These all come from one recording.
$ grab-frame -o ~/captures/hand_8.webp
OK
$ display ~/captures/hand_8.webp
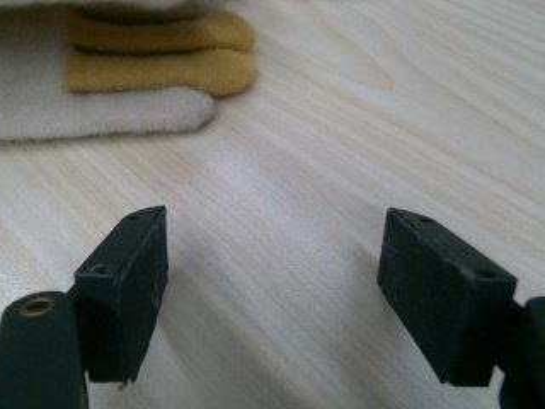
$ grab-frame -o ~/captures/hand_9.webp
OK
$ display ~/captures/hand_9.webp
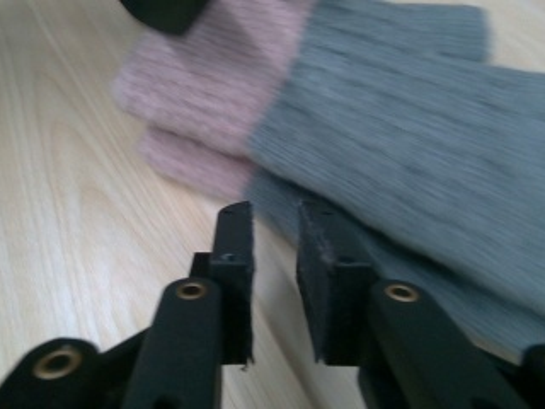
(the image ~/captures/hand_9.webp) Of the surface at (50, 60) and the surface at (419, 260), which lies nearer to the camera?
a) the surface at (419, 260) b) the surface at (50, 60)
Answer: a
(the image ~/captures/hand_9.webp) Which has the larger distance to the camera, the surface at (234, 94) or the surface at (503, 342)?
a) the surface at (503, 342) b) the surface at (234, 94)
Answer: b
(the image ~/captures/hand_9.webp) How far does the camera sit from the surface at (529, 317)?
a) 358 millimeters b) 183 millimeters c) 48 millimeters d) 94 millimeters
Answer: d
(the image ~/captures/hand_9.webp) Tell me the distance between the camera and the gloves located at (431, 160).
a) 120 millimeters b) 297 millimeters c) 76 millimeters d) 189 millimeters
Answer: a
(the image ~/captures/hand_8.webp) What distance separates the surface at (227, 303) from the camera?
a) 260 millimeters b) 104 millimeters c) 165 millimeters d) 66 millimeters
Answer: b
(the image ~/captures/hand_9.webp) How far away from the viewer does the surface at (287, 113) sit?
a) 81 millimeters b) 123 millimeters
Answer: b
